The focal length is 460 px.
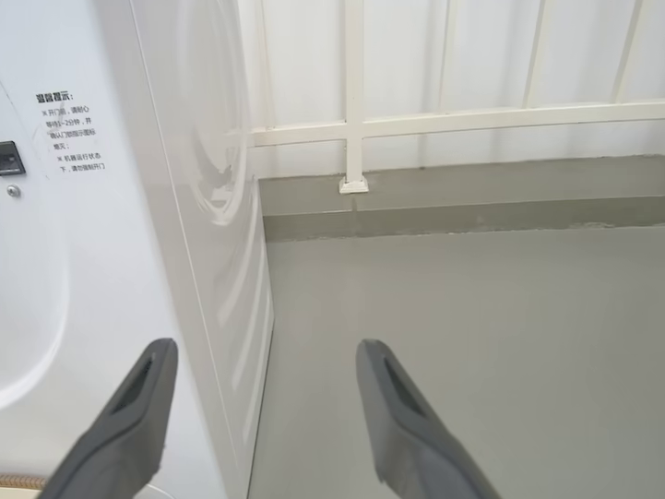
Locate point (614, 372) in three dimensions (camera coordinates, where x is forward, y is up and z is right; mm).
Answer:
(694, -175, 396)

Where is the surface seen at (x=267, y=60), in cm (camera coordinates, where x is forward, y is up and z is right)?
(102.2, 42.1, -14.5)

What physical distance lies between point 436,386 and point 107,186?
561mm

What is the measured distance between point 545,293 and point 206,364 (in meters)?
0.68

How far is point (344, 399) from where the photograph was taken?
2.147ft

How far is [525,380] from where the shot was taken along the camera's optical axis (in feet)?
2.25

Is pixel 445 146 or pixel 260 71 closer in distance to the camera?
pixel 260 71

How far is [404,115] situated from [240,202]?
0.70 m

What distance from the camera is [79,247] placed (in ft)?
0.91

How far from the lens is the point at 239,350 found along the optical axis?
501 millimetres

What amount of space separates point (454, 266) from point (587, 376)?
325 mm

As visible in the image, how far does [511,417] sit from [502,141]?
2.628 feet

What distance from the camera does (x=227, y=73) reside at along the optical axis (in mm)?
481

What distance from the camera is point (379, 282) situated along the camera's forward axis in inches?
35.82

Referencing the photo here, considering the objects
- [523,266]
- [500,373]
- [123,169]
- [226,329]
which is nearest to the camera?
[123,169]

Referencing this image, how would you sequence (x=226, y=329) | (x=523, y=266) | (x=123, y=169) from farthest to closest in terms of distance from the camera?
1. (x=523, y=266)
2. (x=226, y=329)
3. (x=123, y=169)

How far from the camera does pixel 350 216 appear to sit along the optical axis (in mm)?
1054

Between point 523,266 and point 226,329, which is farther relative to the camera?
point 523,266

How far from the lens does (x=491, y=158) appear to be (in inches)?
49.34

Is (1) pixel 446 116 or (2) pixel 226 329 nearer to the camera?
(2) pixel 226 329

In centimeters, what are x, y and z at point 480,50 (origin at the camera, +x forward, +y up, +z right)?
(107.8, 43.5, 31.8)

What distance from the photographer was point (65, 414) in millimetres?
360

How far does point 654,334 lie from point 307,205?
67.5 centimetres
